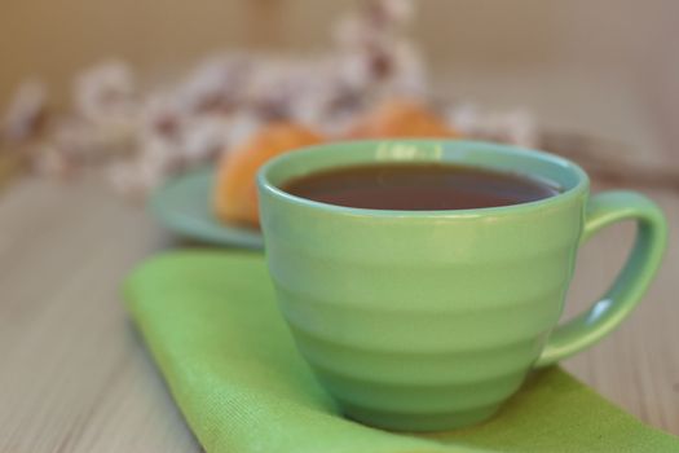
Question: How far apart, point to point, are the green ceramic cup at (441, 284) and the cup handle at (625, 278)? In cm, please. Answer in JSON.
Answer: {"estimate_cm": 8.1}

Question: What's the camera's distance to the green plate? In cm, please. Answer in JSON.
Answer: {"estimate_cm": 65.5}

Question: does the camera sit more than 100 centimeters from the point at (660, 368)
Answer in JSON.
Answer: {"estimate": false}

